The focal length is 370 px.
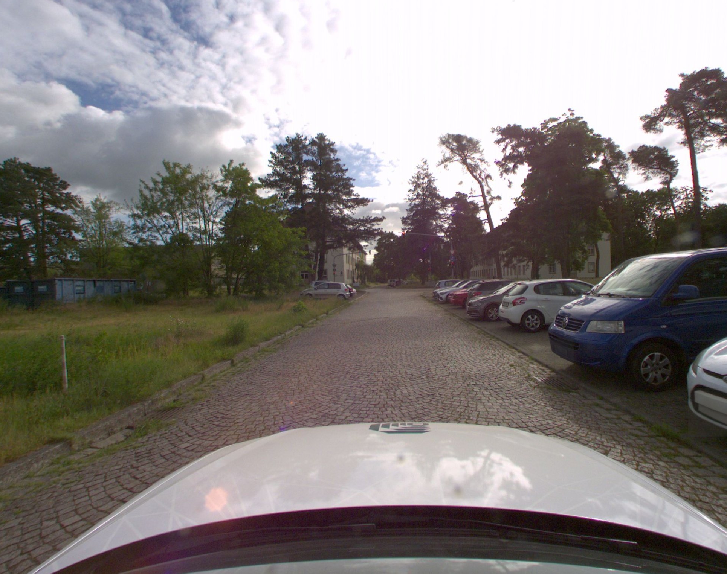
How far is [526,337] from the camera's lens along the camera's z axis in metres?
9.19

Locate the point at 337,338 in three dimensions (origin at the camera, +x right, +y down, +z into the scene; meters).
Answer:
(-0.64, 1.37, 9.99)

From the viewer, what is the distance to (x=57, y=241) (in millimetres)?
54265

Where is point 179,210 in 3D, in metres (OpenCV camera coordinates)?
(-12.45, -5.19, 26.19)

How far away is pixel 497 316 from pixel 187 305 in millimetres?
18497

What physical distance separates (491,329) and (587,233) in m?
32.1

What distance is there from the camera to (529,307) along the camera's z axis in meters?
10.1

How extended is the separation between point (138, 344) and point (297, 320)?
20.0 ft

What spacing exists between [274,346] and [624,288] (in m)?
7.69

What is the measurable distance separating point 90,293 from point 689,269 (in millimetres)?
27971

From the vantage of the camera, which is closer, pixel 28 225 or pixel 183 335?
pixel 183 335

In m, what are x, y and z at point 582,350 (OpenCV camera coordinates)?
(3.20, 0.91, 5.07)

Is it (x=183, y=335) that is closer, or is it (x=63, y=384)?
(x=63, y=384)

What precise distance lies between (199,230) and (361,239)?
23608mm

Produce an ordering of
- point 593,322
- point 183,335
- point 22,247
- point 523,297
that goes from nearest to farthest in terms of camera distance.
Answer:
1. point 593,322
2. point 183,335
3. point 523,297
4. point 22,247

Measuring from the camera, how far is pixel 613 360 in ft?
15.7

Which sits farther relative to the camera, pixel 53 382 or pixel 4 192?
pixel 4 192

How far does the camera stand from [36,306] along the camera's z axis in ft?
61.5

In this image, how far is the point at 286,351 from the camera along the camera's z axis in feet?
28.2

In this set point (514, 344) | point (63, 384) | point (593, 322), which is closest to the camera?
point (593, 322)

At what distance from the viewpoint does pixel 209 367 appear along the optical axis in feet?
23.0

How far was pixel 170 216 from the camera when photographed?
84.8 feet

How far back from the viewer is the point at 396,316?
15.1 metres
